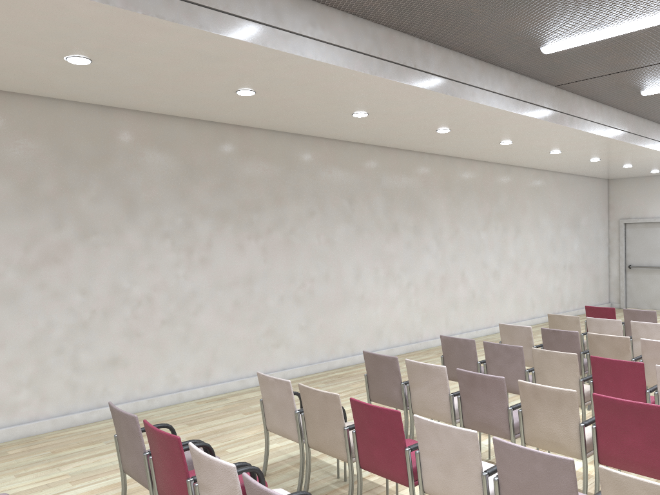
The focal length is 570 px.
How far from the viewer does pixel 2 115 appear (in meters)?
5.73

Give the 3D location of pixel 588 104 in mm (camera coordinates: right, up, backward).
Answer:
(3817, 2129, -8453)

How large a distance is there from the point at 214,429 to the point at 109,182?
298 centimetres

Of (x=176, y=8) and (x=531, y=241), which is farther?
(x=531, y=241)

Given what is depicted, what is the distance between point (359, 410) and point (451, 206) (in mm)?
7522

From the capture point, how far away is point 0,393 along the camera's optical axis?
5720mm

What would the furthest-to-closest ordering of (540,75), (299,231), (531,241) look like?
1. (531,241)
2. (299,231)
3. (540,75)

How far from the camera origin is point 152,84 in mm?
5537

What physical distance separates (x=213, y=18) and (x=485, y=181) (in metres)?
8.38

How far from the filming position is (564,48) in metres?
6.04

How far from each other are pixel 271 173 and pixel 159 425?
4.50 metres

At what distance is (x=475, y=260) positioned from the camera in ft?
37.2

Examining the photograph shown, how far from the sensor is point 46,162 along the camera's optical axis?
6012 millimetres

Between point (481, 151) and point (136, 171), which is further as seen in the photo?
point (481, 151)

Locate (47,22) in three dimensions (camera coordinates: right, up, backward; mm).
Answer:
(-1957, 1564, -3958)

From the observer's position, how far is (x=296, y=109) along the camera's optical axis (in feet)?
21.9

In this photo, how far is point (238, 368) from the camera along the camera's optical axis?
24.9 feet

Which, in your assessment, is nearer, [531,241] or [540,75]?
[540,75]

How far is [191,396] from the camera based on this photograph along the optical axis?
279 inches

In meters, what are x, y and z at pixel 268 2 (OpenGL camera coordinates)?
(-0.49, 1.95, -4.55)

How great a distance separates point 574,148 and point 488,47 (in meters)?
4.68

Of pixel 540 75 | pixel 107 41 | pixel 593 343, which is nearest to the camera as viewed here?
pixel 107 41

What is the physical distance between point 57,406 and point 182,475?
11.7 ft
